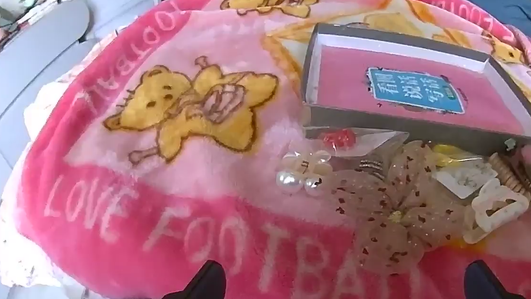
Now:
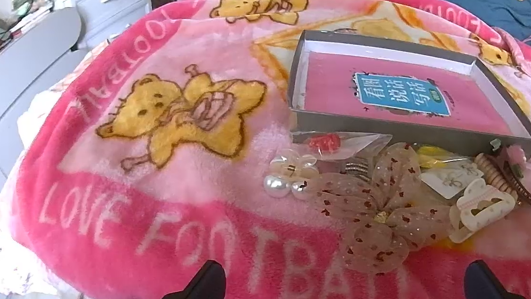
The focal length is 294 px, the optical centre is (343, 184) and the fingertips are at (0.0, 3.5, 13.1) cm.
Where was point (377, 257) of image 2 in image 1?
[392, 257]
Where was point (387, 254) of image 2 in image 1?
[401, 254]
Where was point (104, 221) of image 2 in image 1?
[110, 215]
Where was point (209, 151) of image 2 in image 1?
[219, 145]
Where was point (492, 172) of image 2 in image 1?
[506, 172]
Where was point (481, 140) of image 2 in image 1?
[495, 139]
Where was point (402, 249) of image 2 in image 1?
[417, 250]
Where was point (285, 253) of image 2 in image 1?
[298, 251]
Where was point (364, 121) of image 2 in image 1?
[378, 117]
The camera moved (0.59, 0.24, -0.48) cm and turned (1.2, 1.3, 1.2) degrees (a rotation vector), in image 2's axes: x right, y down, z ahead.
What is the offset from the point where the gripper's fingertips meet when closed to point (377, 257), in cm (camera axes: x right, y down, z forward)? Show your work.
In image 1: (392, 257)
Lens distortion: small
Without the rotation = (392, 257) rotated by (-1.2, -1.3, -1.2) degrees = (387, 262)
Shift in x = 387 - 377 = 10 px
Pixels from centre = 387 - 343 = 44 px
Depth = (focal length * move right - pixels from centre * move ahead) / shift = (294 * 0.59 - 44 * (-0.48)) / 10 = (173.46 - (-21.12)) / 10 = 194.58 / 10 = 19.5 cm
Right of the camera = (x - centre x) * depth / focal length = (377 - 343) * 19.5 / 294 = 2.3 cm
Down from the camera = (y - centre y) * depth / focal length = (257 - 184) * 19.5 / 294 = 4.8 cm
Offset = (right, down, depth) - fingertips = (2.3, 4.8, 19.5) - (0.0, 3.5, 13.1) = (2.3, 1.3, 6.4) cm
Would closing now pinch that exact spot? no
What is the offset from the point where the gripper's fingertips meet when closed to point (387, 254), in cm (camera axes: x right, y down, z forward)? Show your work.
In image 1: (401, 254)
Lens distortion: small
Without the rotation = (401, 254) rotated by (-1.2, -1.3, -1.2) degrees = (396, 259)
Shift in x = 396 - 387 = 9 px, too small to triangulate
Depth by eye ~ 19.7 cm
Right of the camera = (x - centre x) * depth / focal length = (387 - 343) * 19.7 / 294 = 2.9 cm
Down from the camera = (y - centre y) * depth / focal length = (254 - 184) * 19.7 / 294 = 4.7 cm
Offset = (right, down, depth) - fingertips = (2.9, 4.7, 19.7) - (0.0, 3.5, 13.1) = (2.9, 1.2, 6.6) cm
Would closing now pinch that exact spot? no
